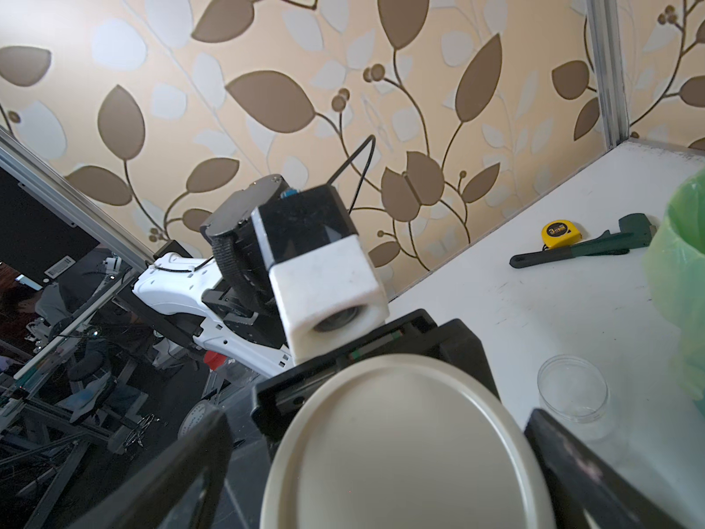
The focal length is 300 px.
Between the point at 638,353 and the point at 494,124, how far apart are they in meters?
0.485

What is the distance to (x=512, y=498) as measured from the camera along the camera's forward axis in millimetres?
76

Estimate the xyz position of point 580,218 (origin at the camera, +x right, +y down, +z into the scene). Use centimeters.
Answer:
(45.7, -8.6, 55.7)

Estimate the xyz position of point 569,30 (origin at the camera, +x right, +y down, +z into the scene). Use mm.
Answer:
(441, -443, 561)

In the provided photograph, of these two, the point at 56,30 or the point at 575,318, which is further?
the point at 56,30

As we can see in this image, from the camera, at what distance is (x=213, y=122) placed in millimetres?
584

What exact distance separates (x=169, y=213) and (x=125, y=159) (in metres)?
0.115

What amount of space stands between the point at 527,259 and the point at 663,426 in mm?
300

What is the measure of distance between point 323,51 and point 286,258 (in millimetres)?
574

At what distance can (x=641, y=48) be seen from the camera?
513mm

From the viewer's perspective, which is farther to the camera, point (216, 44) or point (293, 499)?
point (216, 44)

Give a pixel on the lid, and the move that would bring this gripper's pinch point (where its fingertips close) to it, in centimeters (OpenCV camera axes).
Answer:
(400,448), offset (0.8, 0.3, -0.5)

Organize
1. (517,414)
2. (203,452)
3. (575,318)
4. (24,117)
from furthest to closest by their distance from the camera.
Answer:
1. (24,117)
2. (575,318)
3. (517,414)
4. (203,452)

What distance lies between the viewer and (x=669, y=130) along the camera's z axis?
53.9cm

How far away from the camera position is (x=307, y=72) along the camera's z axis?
0.557 meters

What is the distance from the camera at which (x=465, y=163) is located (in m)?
0.669

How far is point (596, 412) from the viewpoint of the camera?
26.4cm

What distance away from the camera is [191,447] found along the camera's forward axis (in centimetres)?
8.2
